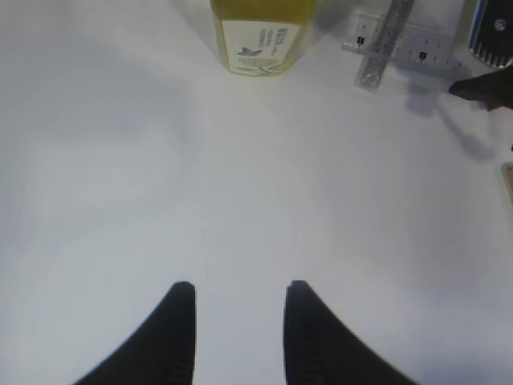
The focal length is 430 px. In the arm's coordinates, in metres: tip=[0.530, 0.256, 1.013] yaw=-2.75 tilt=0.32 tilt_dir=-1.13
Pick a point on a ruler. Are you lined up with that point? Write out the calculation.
Ruler: pixel (387, 40)
Going straight down, the gripper lands at: (239, 221)
Offset right in the picture ≈ 0.117 m
Offset up in the picture ≈ 0.150 m
Picture right, in the arm's axes = (cos(yaw), sin(yaw)) = (cos(-2.75), sin(-2.75)) = (-0.924, -0.382)
Picture up, in the arm's axes = (-sin(yaw), cos(yaw)) = (0.382, -0.924)
Move = offset right * picture right + offset up * picture up = 0.117 * (-0.924, -0.382) + 0.150 * (0.382, -0.924) = (-0.051, -0.183) m
Goal = tip + move = (0.530, 0.256) + (-0.051, -0.183) = (0.479, 0.073) m
Distance to move = sqrt((-0.051)^2 + (-0.183)^2) = 0.190 m
Lined up (within 0.02 m)? 0.190 >= 0.02, so no
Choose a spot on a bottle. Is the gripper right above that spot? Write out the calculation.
Bottle: pixel (260, 31)
Going straight down, the gripper lands at: (239, 221)
Offset right in the picture ≈ 0.010 m
Offset up in the picture ≈ 0.121 m
Picture right, in the arm's axes = (cos(yaw), sin(yaw)) = (cos(-2.75), sin(-2.75)) = (-0.924, -0.382)
Picture up, in the arm's axes = (-sin(yaw), cos(yaw)) = (0.382, -0.924)
Move = offset right * picture right + offset up * picture up = 0.010 * (-0.924, -0.382) + 0.121 * (0.382, -0.924) = (0.037, -0.116) m
Goal = tip + move = (0.530, 0.256) + (0.037, -0.116) = (0.567, 0.140) m
Distance to move = sqrt(0.037^2 + (-0.116)^2) = 0.122 m
Lined up (within 0.02 m)? 0.122 >= 0.02, so no
